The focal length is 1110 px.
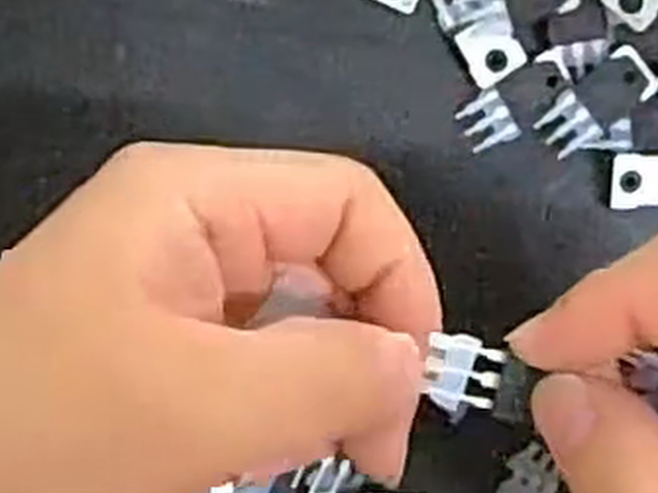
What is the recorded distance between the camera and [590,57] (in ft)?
1.039

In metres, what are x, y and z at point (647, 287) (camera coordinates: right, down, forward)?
(0.059, 0.008, 0.203)

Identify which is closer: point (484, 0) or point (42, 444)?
point (42, 444)

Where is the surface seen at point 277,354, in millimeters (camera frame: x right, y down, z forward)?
(-10, 21, 212)

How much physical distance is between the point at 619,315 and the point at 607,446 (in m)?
0.025

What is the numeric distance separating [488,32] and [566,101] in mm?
30

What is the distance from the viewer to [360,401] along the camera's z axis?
0.222 m

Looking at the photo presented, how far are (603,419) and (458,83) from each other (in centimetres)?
14.1

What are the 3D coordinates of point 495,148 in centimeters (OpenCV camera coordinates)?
(4.8, -2.8, 32.5)

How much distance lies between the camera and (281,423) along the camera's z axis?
0.214 meters

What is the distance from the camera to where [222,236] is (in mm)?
218

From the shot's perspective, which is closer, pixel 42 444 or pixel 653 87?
pixel 42 444

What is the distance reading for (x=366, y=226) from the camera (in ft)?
0.755

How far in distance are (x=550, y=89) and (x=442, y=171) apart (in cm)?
3.8

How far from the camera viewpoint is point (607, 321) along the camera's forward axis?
207 mm

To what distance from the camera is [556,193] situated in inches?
12.86

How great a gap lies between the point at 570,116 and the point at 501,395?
117 millimetres

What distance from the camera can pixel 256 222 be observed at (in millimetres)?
220

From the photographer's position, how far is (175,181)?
0.703 feet
